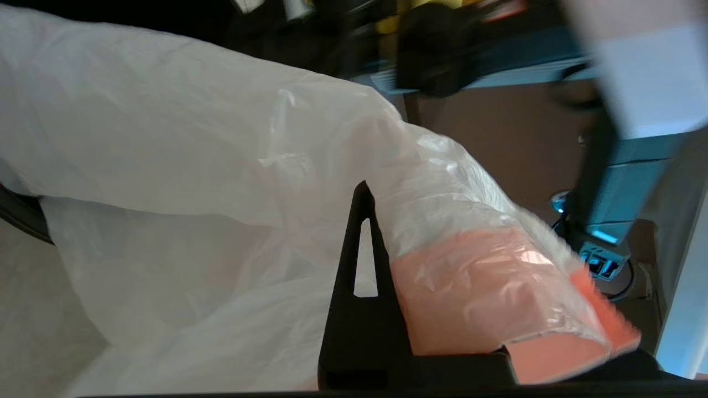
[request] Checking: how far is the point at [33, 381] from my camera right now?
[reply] 0.432 meters.
